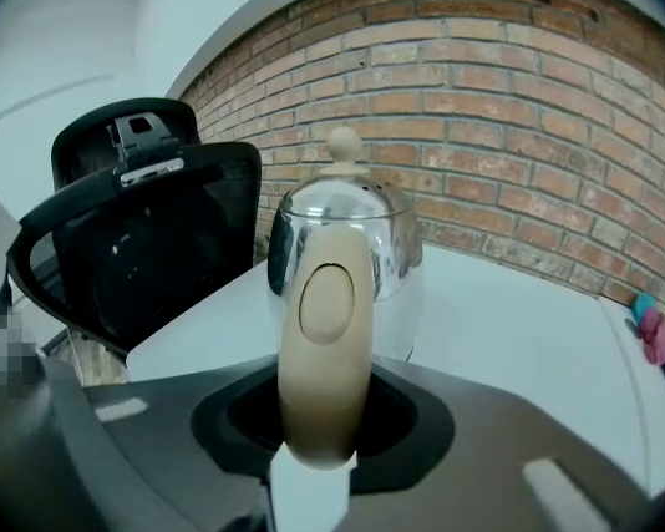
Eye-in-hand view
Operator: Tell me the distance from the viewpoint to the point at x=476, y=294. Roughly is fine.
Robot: Close to 0.30m.
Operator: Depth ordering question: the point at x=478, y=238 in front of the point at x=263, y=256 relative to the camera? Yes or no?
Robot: Yes.
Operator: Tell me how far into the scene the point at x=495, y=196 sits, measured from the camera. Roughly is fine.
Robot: About 0.31m from the camera.
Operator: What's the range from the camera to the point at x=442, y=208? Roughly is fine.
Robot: Depth: 0.39m.
